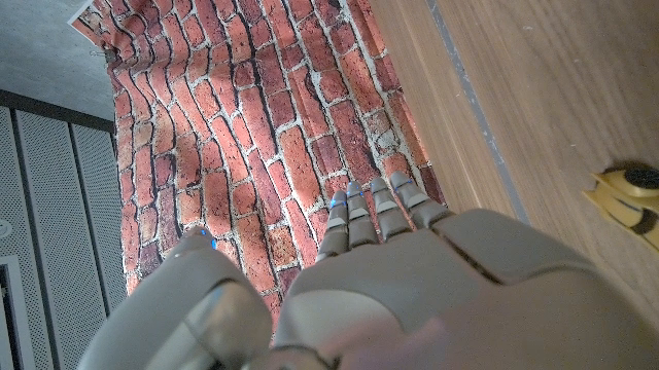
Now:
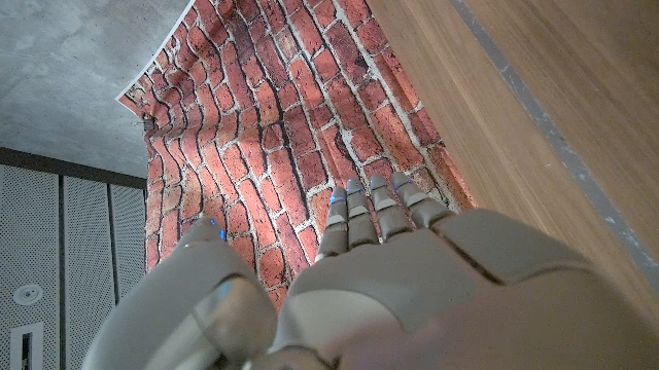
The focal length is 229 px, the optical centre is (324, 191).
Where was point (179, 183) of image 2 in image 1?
[150, 119]
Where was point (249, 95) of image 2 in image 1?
[220, 29]
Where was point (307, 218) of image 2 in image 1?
[276, 153]
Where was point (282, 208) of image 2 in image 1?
[253, 144]
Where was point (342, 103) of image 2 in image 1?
[314, 44]
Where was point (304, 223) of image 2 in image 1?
[273, 157]
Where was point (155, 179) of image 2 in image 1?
[124, 115]
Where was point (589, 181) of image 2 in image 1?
[476, 103]
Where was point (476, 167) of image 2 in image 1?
[421, 107]
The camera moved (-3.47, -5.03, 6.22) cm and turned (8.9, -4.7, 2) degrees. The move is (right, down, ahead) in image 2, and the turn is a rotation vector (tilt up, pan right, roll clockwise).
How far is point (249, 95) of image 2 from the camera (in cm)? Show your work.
Same point in image 1: (220, 29)
Lens distortion: small, but non-square pixels can throw off triangulation
Estimated depth ≈ 76.4 cm
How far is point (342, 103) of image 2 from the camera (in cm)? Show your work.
Same point in image 1: (314, 44)
Lens distortion: small, but non-square pixels can throw off triangulation
Estimated depth ≈ 61.1 cm
